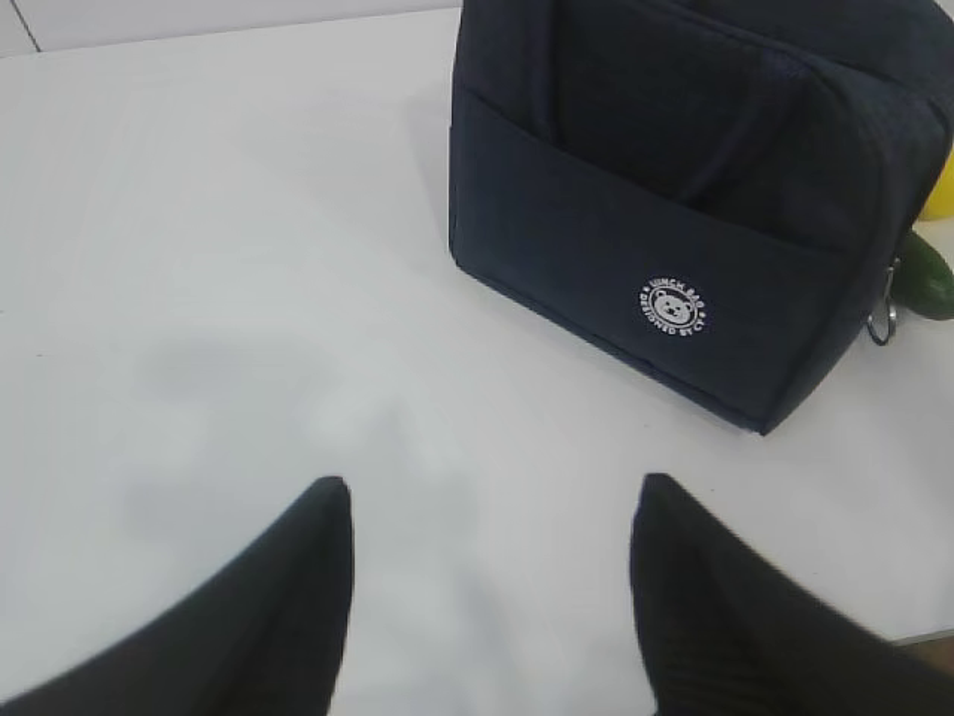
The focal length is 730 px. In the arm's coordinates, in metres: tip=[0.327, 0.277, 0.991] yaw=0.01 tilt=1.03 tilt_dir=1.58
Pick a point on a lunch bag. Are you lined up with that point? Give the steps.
Lunch bag: pixel (701, 196)
Spot straight below the gripper: below the picture
Error right in the picture ≈ 0.090 m
Error up in the picture ≈ 0.184 m
Picture right, in the arm's axes = (cos(yaw), sin(yaw)) = (cos(0.01), sin(0.01)) = (1.000, 0.010)
Picture up, in the arm's axes = (-sin(yaw), cos(yaw)) = (-0.010, 1.000)
Move = error right × picture right + error up × picture up = 0.090 × (1.000, 0.010) + 0.184 × (-0.010, 1.000) = (0.088, 0.185) m
Target = tip + move = (0.327, 0.277) + (0.088, 0.185) = (0.415, 0.462) m
Distance to move = √(0.088² + 0.185²) = 0.205 m
Lined up (within 0.02 m)? 0.205 ≥ 0.02, so no
